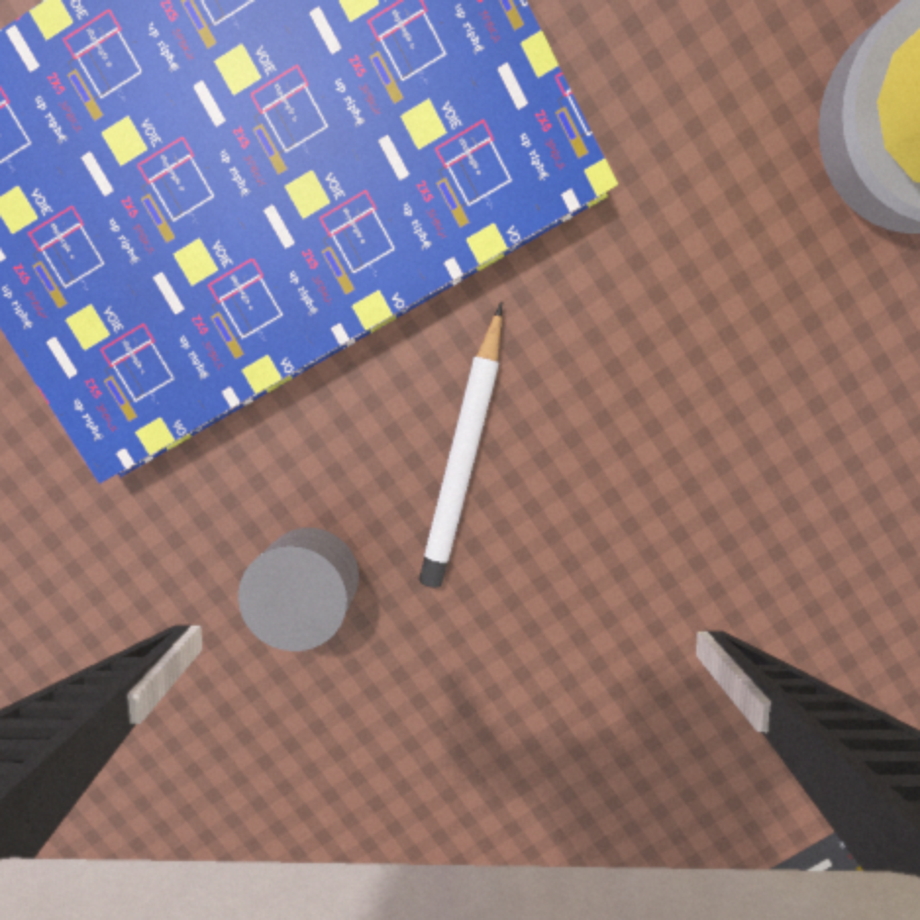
In the pointing direction, the distance still to close between the jaws and the pen is 6.2 inches.
Along its own axes, the gripper should go toward the book by 3.4 inches to the left and 4.7 inches up.
The remaining forward travel before the fingers are even with the book is 6.1 inches.
